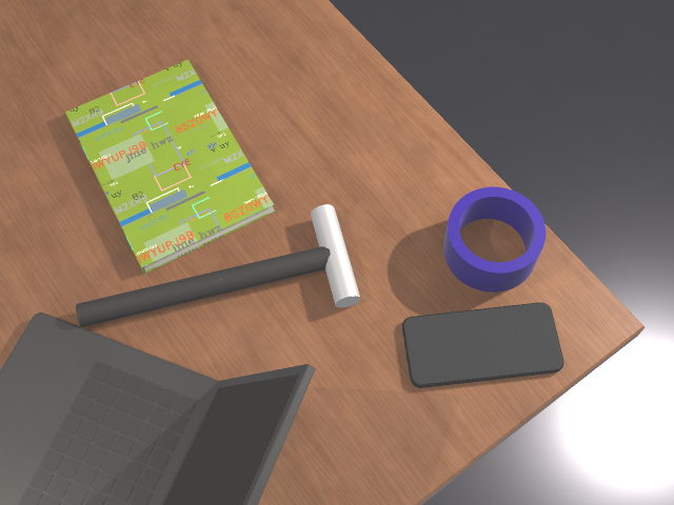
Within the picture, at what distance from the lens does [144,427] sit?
813 millimetres

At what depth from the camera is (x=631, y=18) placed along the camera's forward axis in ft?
5.95

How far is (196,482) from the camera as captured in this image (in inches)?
28.83

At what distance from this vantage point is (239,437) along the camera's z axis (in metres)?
0.70

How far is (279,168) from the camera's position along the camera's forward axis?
0.95m

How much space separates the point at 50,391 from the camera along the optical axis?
83.1 centimetres

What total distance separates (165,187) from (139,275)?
0.336 ft

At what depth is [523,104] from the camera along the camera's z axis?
5.643ft

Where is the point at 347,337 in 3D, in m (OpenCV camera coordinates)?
(0.010, 0.087, 0.863)

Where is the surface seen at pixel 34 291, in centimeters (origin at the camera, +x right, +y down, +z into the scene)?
(-32.0, 4.2, 89.3)

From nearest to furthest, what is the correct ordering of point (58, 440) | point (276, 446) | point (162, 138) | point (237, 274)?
point (276, 446), point (58, 440), point (237, 274), point (162, 138)

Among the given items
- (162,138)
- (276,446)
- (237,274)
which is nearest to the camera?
(276,446)

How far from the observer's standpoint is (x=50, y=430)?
81.4 cm

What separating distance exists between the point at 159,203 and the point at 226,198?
0.241ft

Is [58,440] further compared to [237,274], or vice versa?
[237,274]

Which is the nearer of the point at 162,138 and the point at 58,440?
the point at 58,440

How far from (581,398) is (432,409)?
0.71 meters

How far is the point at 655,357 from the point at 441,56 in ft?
2.46

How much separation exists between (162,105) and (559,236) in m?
0.88

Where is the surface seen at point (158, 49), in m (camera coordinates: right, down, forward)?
(-0.219, -0.248, 1.034)

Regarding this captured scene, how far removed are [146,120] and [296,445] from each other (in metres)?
0.41

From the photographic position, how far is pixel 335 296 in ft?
2.83

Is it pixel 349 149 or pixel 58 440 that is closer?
pixel 58 440
